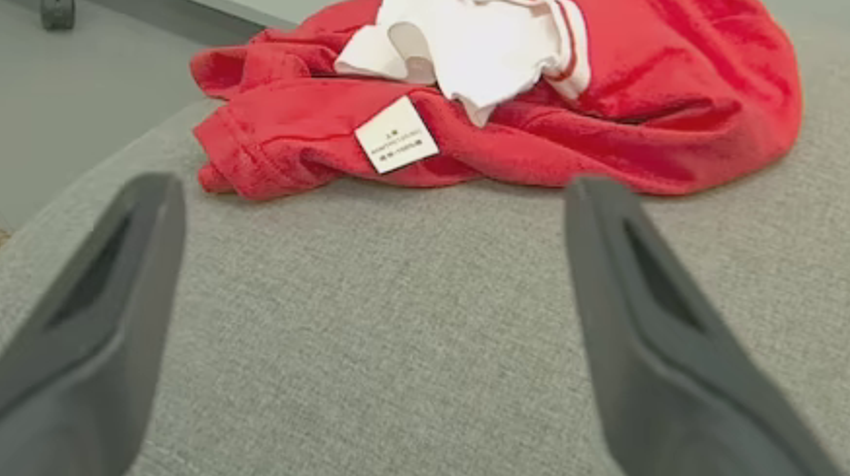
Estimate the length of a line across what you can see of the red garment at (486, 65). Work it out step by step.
Real size ~ 27.6 cm
Endpoints: (191, 68), (796, 63)
Size in pixels = sqrt((796 - 191)**2 + (68 - 63)**2) = 605 px
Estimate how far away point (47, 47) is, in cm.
114.0
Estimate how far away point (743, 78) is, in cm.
41.2
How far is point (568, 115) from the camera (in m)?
0.366
